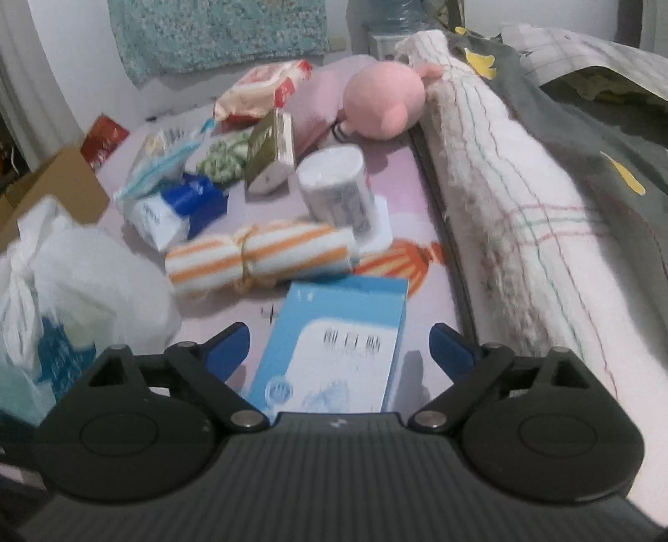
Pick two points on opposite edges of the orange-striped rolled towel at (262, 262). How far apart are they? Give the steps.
True size ≈ 4.2 cm
Opposite edges: (256, 225), (267, 286)
Size in pixels = √((267 − 256)² + (286 − 225)²) = 62 px
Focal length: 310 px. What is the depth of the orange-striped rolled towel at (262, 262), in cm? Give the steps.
Depth = focal length × true size / size in pixels = 310 × 4.2 / 62 = 21.0 cm
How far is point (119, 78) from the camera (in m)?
1.118
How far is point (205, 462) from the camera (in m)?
0.044
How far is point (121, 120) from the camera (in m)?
1.288
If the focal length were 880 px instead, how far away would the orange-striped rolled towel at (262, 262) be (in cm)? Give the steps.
Depth = focal length × true size / size in pixels = 880 × 4.2 / 62 = 59.6 cm
